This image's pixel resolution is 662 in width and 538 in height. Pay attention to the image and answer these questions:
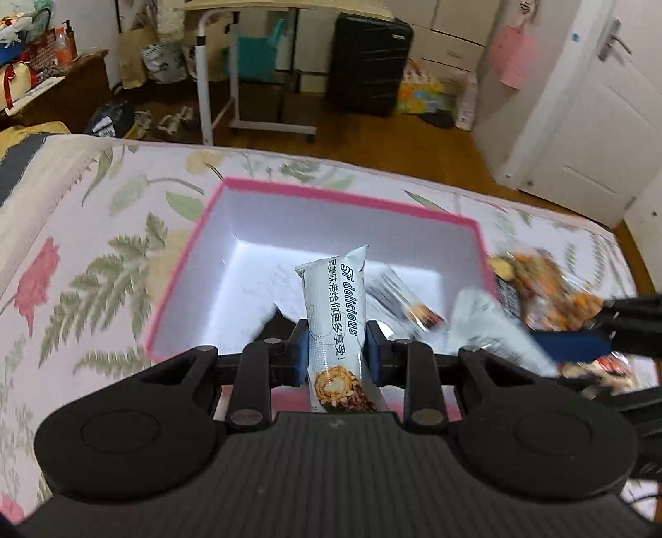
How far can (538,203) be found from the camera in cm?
131.5

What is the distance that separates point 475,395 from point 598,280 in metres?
0.594

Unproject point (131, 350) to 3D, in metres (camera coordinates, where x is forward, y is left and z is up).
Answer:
(0.283, 0.230, -0.107)

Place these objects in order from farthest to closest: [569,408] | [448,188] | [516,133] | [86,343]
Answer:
[516,133] → [448,188] → [86,343] → [569,408]

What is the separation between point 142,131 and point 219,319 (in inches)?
50.71

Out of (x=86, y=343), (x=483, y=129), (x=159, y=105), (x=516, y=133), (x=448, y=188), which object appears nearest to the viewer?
(x=86, y=343)

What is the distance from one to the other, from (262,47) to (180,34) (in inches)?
15.60

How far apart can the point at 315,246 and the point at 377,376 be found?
290mm

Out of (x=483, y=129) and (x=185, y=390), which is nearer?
(x=185, y=390)

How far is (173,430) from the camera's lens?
51 mm

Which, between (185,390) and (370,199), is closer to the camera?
(185,390)

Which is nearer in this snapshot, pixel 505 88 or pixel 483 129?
pixel 505 88

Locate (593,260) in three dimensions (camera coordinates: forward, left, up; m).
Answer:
(0.465, -0.527, -0.008)

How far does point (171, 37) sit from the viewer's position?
877mm

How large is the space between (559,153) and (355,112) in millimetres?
1054

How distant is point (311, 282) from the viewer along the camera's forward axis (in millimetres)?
156

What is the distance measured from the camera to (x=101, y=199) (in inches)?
16.10

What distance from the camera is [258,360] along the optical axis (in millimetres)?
91

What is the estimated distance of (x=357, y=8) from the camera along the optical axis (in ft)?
2.066

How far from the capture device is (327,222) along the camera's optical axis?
34.9 cm

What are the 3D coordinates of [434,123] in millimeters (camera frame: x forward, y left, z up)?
(1554, -553, 736)

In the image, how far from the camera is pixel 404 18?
3.993 ft

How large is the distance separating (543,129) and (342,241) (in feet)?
4.094
